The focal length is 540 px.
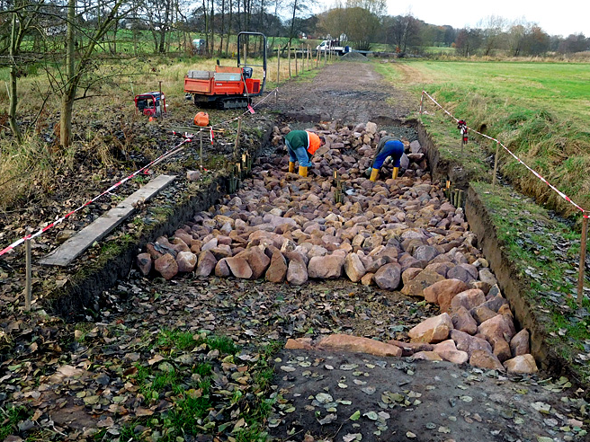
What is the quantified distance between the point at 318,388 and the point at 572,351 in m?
2.33

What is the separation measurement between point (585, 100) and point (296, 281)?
58.4 ft

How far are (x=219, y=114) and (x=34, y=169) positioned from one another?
8032 millimetres

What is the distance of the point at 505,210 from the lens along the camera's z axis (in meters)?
8.37

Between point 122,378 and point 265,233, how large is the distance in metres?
4.35

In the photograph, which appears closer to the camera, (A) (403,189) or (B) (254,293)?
(B) (254,293)

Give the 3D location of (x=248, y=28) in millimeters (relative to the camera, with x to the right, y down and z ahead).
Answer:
(-3995, -16665, 46153)

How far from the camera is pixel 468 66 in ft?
153

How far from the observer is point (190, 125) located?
13.8m

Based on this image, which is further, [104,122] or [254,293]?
[104,122]

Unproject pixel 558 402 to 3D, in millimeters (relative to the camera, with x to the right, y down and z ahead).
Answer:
(2095, 1450, 4223)

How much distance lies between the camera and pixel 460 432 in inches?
150

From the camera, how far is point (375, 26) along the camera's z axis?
2856 inches

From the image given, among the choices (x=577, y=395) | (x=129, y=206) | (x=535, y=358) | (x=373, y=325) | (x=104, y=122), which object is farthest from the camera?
(x=104, y=122)

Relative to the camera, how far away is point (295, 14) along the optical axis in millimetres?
52223

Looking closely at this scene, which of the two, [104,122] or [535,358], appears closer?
[535,358]

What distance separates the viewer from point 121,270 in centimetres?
641

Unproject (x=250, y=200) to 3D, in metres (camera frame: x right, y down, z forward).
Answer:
(-0.88, -0.40, 10.67)

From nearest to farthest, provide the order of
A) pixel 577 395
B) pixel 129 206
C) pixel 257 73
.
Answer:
1. pixel 577 395
2. pixel 129 206
3. pixel 257 73

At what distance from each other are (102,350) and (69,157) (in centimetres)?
548

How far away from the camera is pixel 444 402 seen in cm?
419

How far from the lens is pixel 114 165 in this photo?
970 centimetres

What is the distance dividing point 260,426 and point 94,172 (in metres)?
6.62
